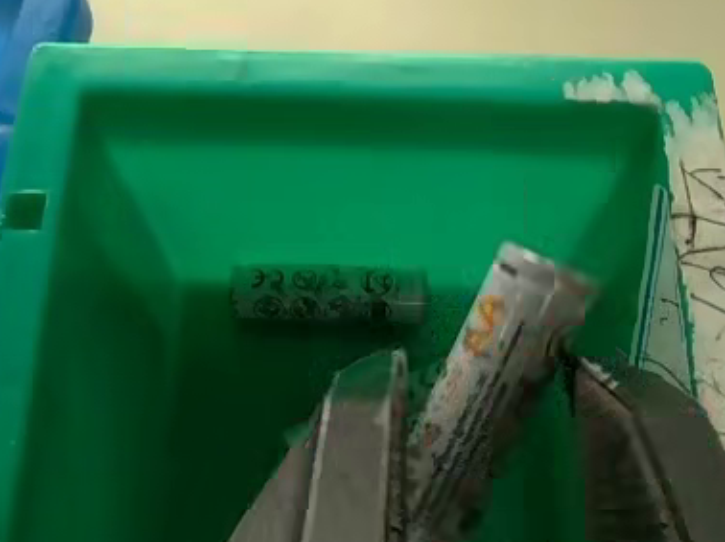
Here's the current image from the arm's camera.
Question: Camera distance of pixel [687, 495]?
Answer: About 6.4 centimetres

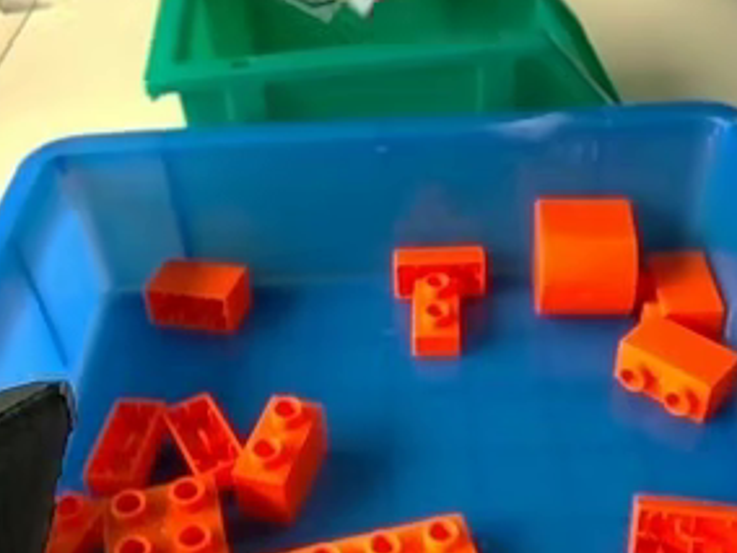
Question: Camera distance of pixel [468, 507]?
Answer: About 26.9 centimetres

